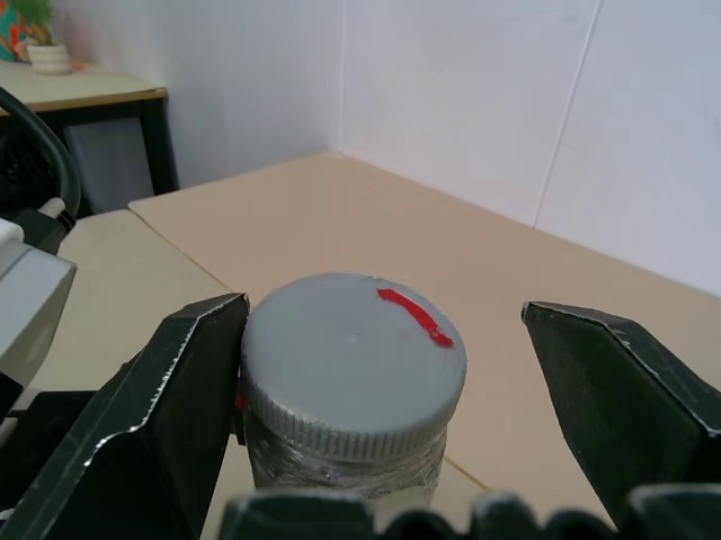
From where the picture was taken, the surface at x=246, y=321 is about 9 centimetres away.
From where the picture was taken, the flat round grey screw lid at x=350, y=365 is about 8 centimetres away.
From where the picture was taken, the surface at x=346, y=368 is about 8 centimetres away.
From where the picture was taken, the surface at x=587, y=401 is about 8 centimetres away.
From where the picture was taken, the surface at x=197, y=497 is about 6 centimetres away.
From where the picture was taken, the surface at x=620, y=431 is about 7 centimetres away.
